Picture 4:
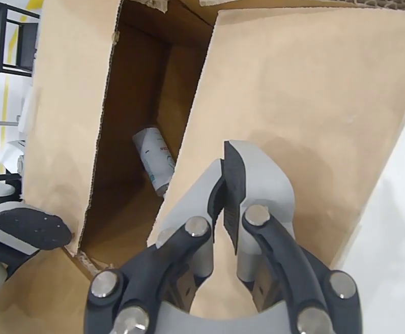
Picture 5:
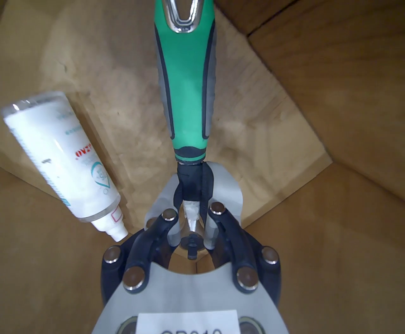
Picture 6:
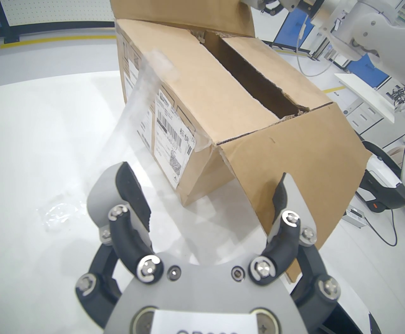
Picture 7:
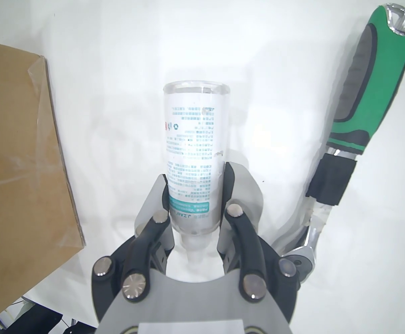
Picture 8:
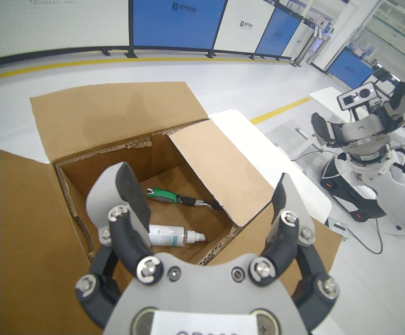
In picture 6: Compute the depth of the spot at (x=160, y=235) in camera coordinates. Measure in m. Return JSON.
{"result_m": 0.220}

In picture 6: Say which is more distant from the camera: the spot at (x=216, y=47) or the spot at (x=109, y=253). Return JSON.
{"result": "spot at (x=216, y=47)"}

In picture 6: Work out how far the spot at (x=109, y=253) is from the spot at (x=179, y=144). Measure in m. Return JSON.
{"result_m": 0.121}

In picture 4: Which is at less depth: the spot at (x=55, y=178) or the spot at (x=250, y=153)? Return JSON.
{"result": "spot at (x=250, y=153)"}

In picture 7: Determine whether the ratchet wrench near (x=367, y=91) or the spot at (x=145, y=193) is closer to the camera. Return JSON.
{"result": "ratchet wrench near (x=367, y=91)"}

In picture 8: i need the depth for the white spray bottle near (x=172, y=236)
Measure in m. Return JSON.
{"result_m": 0.306}

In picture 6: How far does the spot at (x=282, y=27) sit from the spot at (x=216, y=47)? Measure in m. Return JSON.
{"result_m": 4.338}

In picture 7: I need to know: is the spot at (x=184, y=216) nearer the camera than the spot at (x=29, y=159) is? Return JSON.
{"result": true}

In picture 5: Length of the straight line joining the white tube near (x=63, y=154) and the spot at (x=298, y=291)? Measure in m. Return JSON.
{"result_m": 0.207}

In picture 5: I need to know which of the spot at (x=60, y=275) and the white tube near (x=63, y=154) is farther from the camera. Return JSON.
{"result": "spot at (x=60, y=275)"}

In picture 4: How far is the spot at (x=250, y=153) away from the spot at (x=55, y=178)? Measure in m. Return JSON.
{"result_m": 0.218}

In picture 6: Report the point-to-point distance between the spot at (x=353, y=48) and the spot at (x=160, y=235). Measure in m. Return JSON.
{"result_m": 0.477}

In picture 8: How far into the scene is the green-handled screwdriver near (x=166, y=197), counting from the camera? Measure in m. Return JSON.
{"result_m": 0.367}

